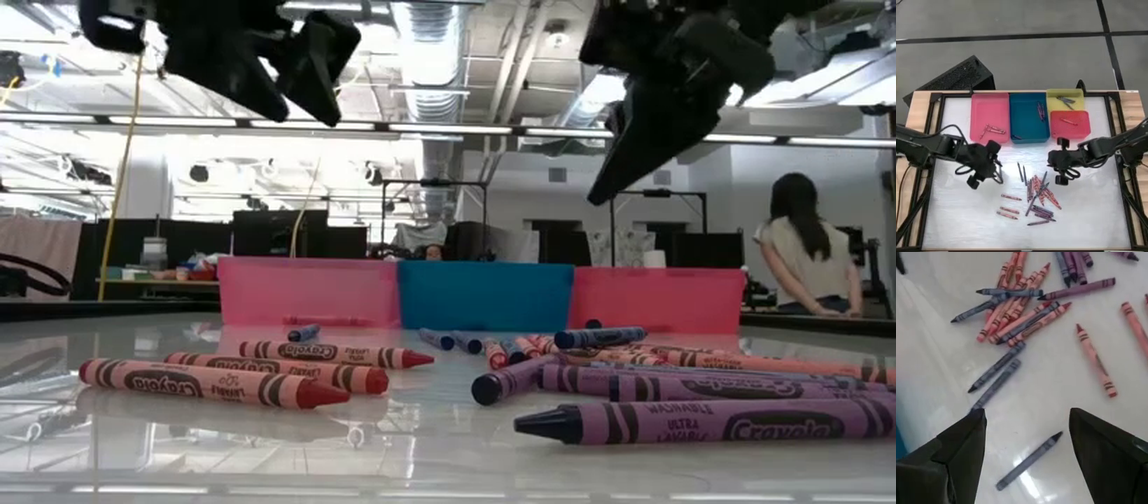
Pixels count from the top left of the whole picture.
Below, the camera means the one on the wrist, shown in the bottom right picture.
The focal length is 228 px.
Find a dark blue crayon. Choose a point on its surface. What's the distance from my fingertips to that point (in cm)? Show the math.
Where the fingertips would meet: at (1027, 420), depth ≈ 11.0 cm
Dark blue crayon: at (1029, 461), depth ≈ 25.0 cm
Forward = object depth - fingertip depth = 25.0 - 11.0 = 14.0 cm
Right of the fingertips ≈ 1.5 cm
Down from the fingertips ≈ 7.0 cm
Distance = sqrt(forward^2 + right^2 + down^2) = sqrt(14.0^2 + 1.5^2 + 7.0^2) = 15.7 cm
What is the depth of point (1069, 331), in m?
0.281
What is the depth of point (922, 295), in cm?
35.9
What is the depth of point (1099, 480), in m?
0.078
